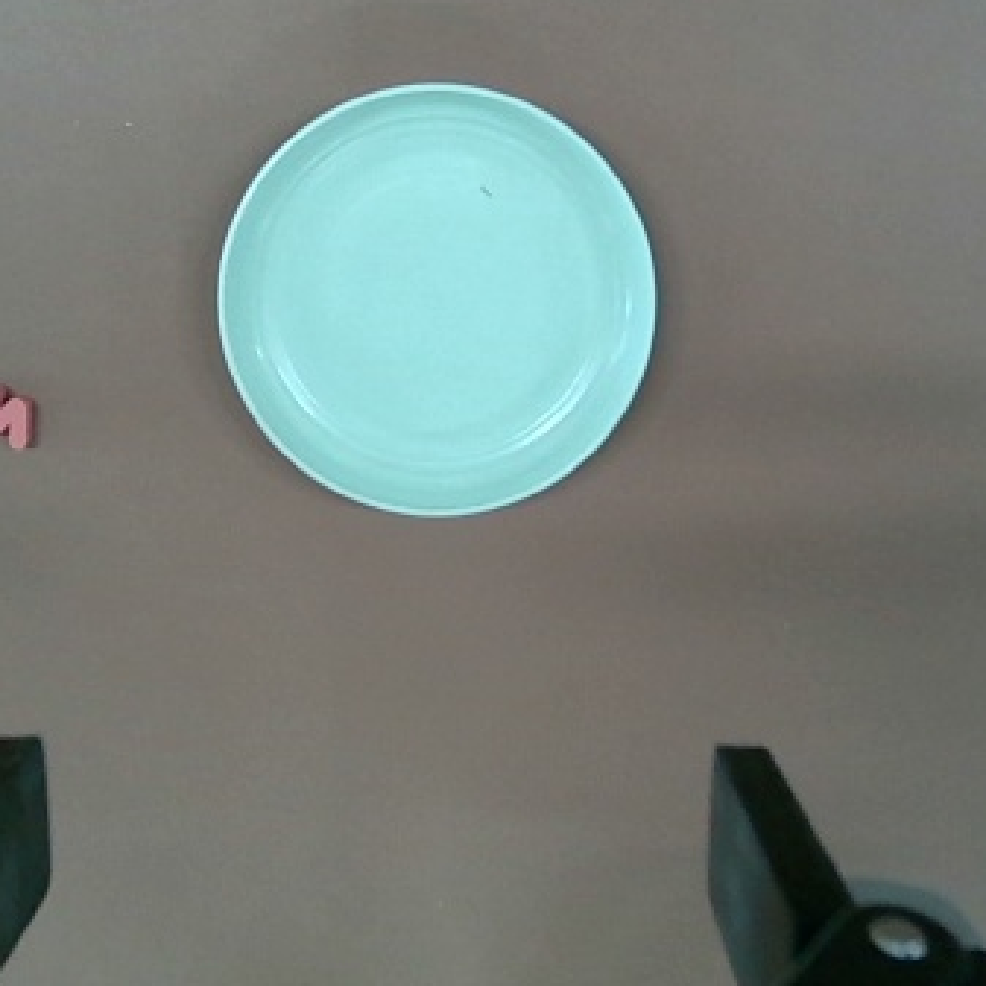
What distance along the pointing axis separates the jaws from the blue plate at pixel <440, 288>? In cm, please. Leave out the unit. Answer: 37.6
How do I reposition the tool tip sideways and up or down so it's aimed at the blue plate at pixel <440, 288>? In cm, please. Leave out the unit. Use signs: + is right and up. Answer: 0.3, 5.0
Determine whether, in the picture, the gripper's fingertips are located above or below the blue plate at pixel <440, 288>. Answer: below
